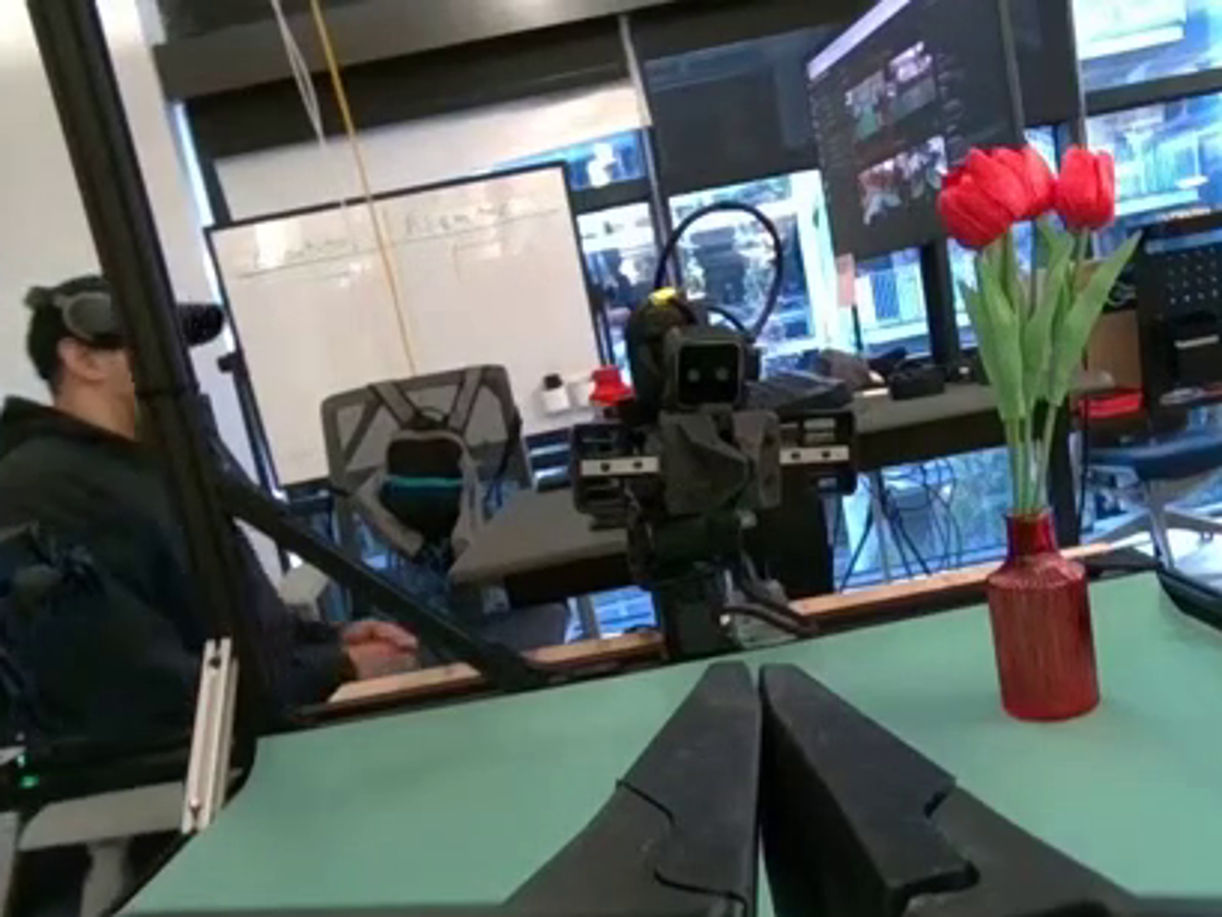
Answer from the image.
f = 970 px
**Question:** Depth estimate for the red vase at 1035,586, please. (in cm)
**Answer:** 58.5 centimetres.

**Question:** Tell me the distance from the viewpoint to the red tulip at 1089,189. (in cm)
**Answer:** 55.9 centimetres.

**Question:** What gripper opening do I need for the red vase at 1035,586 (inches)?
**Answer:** 2.2 inches.

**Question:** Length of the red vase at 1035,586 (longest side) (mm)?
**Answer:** 125 millimetres.

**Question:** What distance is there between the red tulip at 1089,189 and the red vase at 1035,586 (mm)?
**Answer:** 234 millimetres.

